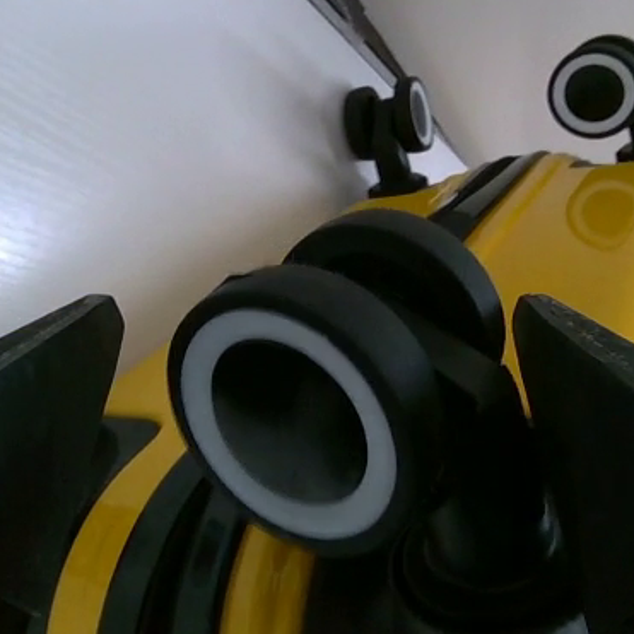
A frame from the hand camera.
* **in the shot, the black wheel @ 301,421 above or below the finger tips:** below
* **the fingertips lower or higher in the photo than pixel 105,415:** higher
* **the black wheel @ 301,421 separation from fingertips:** 0.033 metres
